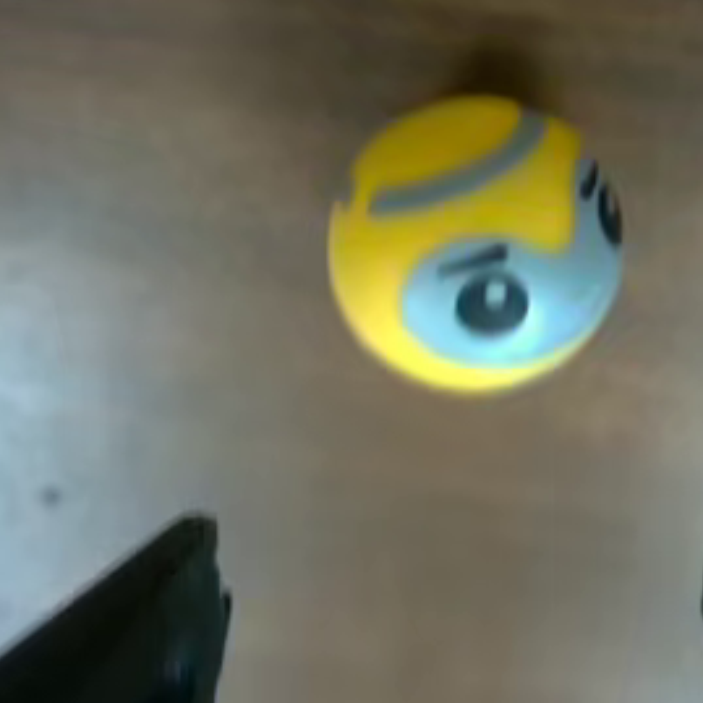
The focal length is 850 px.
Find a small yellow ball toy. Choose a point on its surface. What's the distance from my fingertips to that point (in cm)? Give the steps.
Where the fingertips would meet: pixel (464, 555), depth ~ 9.5 cm
Small yellow ball toy: pixel (479, 210), depth ~ 14.7 cm
Forward = object depth - fingertip depth = 14.7 - 9.5 = 5.2 cm
Right of the fingertips ~ 0.2 cm
Down from the fingertips ~ -4.1 cm
Total distance = sqrt(forward**2 + right**2 + down**2) = sqrt(5.2**2 + 0.2**2 + (-4.1)**2) = 6.6 cm
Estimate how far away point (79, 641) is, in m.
0.065
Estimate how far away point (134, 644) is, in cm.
7.1
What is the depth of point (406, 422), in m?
0.227
